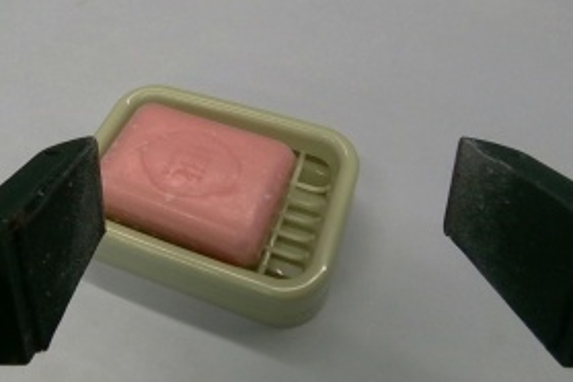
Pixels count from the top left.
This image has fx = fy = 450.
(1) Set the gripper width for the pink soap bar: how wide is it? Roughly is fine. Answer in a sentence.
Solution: I'd put it at 53 millimeters.
